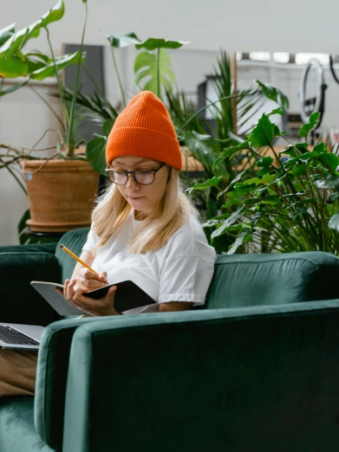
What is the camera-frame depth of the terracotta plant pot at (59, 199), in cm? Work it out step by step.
Edges: (25, 183), (99, 183)
True size parallel to the image plane ≈ 28.3 cm
Apparent size = 99 - 25 = 74 px
Focal length ≈ 750 px
Distance = focal length · true size / apparent size = 750 · 28.3 / 74 = 286.8 cm
